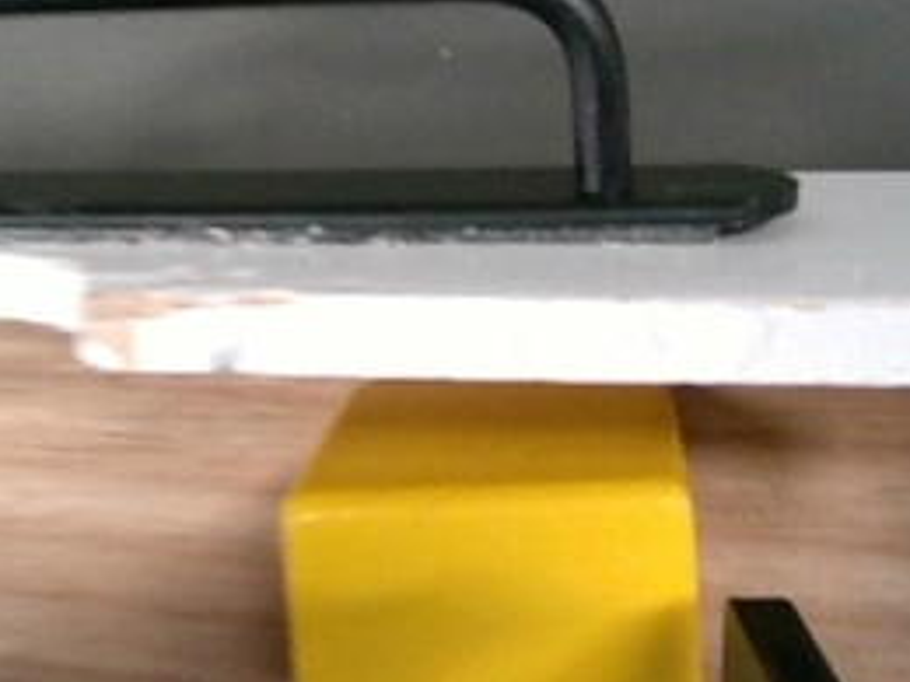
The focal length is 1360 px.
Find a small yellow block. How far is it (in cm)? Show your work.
Location: (491, 540)
Opposite edges: (291, 634), (693, 617)
Size in the image = √((693 - 291)² + (634 - 617)²) = 402 px
True size ≈ 4.6 cm
Distance from the camera = focal length × true size / size in the image = 1360 × 4.6 / 402 = 15.6 cm
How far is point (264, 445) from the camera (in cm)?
20.6
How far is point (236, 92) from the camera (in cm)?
32.4
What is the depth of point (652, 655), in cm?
15.1
